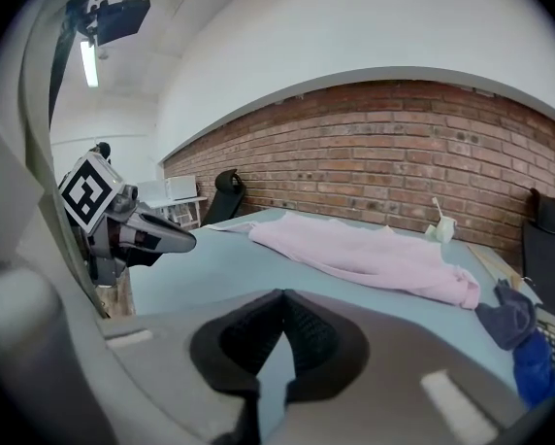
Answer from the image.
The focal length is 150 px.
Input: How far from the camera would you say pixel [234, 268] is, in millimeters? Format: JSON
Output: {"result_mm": 330}
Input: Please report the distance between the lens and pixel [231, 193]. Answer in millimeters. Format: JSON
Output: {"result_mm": 993}
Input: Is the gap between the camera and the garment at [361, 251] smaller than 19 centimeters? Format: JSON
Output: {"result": false}
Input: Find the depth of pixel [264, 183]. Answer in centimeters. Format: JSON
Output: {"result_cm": 99.3}
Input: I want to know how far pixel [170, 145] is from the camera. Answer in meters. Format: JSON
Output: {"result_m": 1.861}
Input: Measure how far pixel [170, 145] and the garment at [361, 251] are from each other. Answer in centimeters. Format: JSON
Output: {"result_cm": 276.3}
